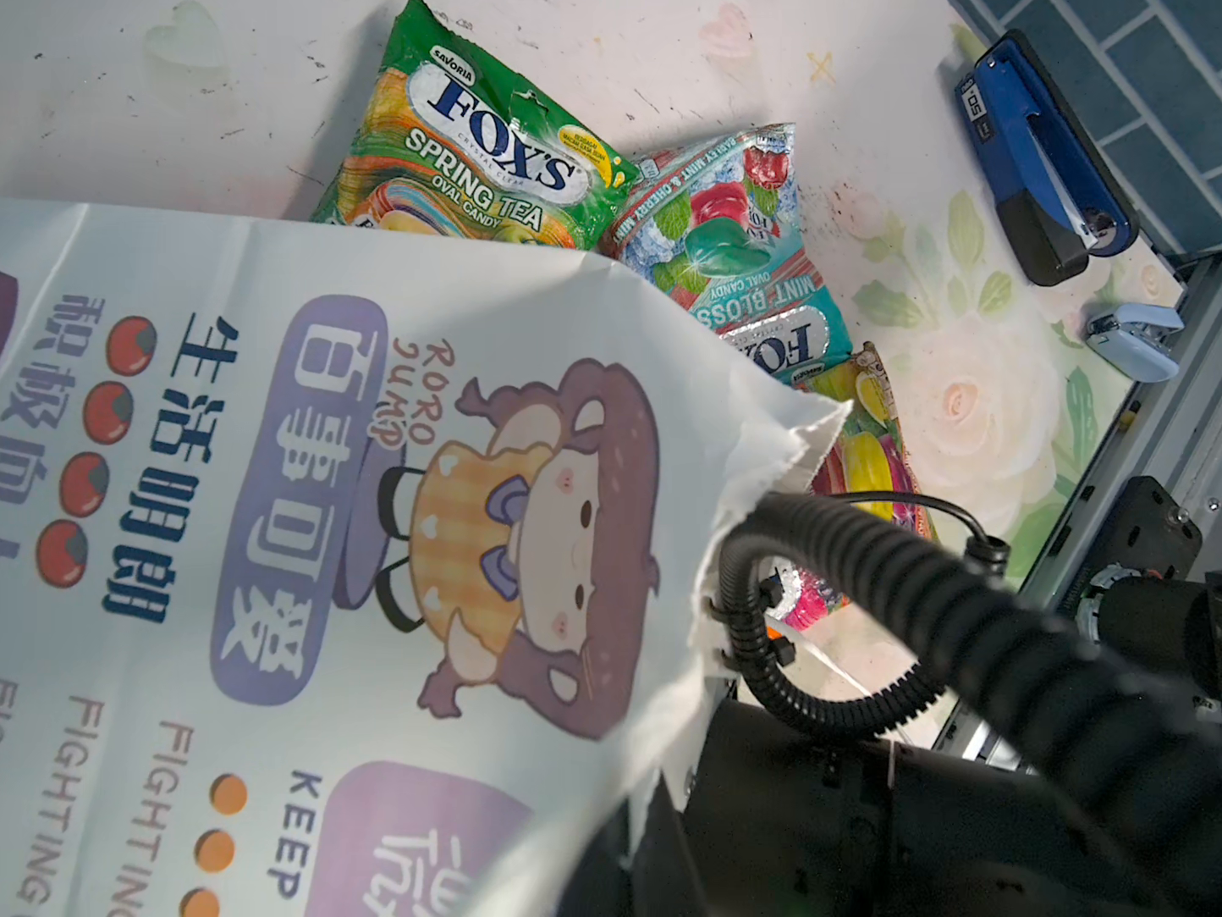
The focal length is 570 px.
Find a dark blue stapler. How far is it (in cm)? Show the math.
Position in the image: (1066, 216)
Edge pixels: (975, 64), (1088, 256)
Size in the image = sqrt((1088 - 975)^2 + (256 - 64)^2) = 223 px
Physical size ≈ 14.2 cm
Distance = focal length * physical size / size in the image = 570 * 14.2 / 223 = 36.3 cm
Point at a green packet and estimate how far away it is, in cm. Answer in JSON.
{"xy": [474, 160], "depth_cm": 27.4}
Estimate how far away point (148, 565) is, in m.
0.129
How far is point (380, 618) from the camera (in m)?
0.121
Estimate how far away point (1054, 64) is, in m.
0.440
